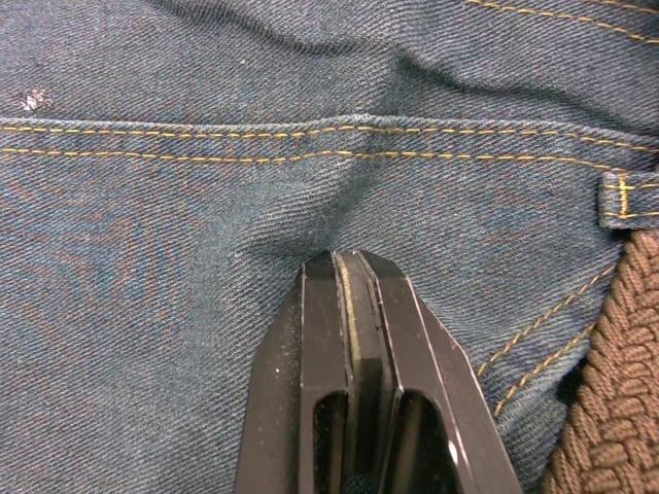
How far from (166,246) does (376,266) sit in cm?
5.2

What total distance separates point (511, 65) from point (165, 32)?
0.089 m

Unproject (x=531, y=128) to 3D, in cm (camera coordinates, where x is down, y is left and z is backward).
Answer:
(-2.6, -4.6, -9.0)

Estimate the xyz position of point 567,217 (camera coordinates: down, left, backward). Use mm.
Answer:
(-6, -51, -86)

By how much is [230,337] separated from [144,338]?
0.023 metres

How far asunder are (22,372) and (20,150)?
0.058 m

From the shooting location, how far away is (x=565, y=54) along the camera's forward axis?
9.1 cm

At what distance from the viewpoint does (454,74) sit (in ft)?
0.307

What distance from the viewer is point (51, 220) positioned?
0.345 ft

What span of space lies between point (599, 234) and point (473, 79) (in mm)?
44

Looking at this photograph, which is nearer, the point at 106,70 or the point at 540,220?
the point at 540,220

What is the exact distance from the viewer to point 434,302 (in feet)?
0.310

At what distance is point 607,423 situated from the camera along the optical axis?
0.069 meters

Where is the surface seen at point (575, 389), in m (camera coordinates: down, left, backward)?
(0.029, -0.049, -0.080)

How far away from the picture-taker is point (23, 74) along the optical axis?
4.41 inches

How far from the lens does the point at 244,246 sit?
0.309 feet

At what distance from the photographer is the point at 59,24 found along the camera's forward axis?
113mm

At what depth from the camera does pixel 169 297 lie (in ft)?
0.319

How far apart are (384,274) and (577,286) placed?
0.147 ft
